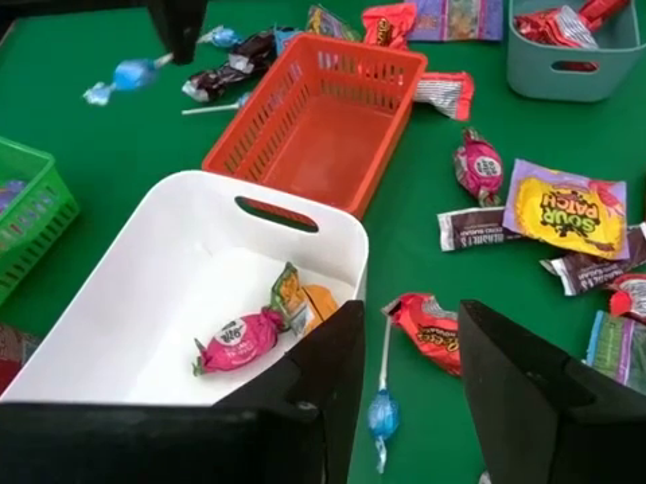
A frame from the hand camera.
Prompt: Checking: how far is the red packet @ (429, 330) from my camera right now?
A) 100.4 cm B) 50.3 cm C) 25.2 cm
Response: C

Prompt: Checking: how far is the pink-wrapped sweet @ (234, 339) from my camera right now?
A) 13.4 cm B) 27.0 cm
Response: B

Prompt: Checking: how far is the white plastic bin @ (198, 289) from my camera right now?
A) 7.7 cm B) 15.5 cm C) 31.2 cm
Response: C

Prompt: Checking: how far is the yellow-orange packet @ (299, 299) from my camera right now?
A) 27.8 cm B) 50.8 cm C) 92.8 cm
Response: A

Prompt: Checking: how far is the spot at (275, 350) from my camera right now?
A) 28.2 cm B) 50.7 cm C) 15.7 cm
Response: A

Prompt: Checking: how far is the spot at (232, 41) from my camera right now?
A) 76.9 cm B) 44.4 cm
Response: B

